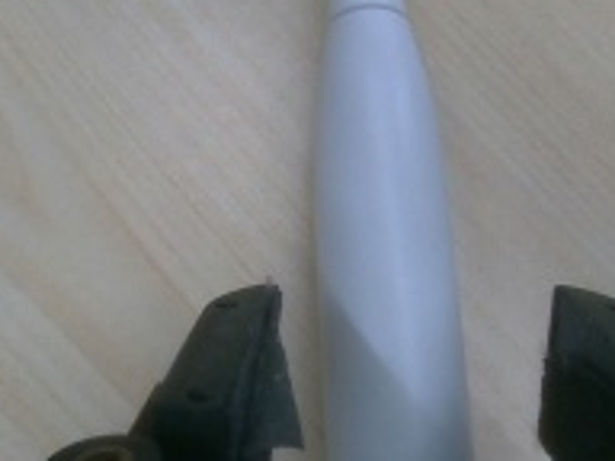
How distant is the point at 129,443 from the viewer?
0.222ft

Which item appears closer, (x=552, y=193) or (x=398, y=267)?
(x=398, y=267)

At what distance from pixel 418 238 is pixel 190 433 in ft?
0.219

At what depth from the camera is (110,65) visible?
148 millimetres

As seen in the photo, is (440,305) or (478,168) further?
(478,168)

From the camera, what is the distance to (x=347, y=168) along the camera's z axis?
130mm

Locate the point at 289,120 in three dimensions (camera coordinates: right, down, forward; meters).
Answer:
(-0.003, -0.023, 0.147)

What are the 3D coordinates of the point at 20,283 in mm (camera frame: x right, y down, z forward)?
(-54, 10, 135)

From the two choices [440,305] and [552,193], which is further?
[552,193]

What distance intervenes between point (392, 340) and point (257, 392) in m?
0.040

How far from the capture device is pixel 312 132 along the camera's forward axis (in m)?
0.147

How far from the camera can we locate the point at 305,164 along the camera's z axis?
0.145 meters

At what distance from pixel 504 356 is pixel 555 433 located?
0.047 meters

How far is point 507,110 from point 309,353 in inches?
2.68

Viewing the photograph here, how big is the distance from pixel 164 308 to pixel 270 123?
0.143 ft

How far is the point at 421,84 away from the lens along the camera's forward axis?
137 mm

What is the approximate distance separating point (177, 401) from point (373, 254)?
59 millimetres

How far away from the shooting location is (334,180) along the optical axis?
13.0 cm

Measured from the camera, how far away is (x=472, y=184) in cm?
14.6

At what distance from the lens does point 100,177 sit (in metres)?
0.141

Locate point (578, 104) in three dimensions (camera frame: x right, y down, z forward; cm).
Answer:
(6.0, -2.8, 15.3)
